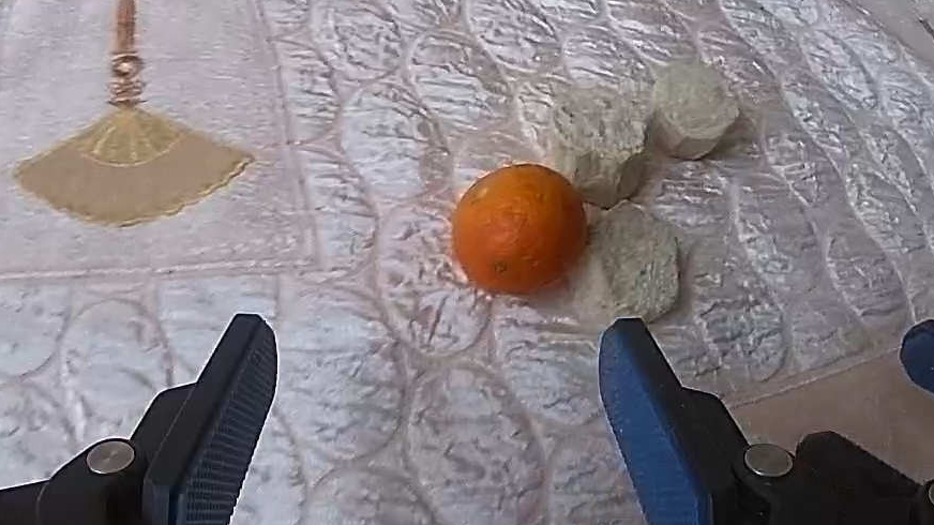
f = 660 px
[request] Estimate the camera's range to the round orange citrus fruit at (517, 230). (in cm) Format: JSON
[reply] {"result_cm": 15.4}
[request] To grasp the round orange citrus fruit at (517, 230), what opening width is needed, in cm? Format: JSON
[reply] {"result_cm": 3.3}
